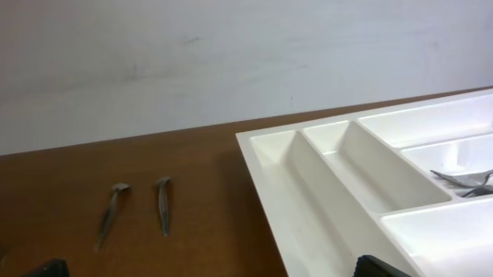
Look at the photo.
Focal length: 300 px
Prompt: From the jaws, how far left or right is the fork? Reply in plain English.
Response: About 312 mm right.

Prompt: How far in front of the end effector tip, along its axis, is the fork? Reply in plain English.
Response: The fork: 244 mm.

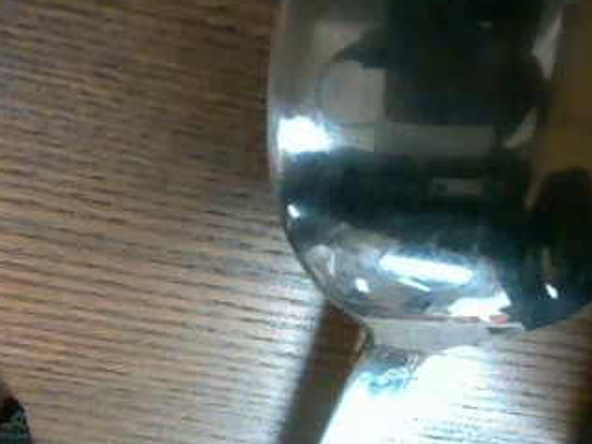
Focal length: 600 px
Prompt: From the jaws, how far left or right is the spoon near 524,34? Reply in plain English.
Response: About 21 mm right.

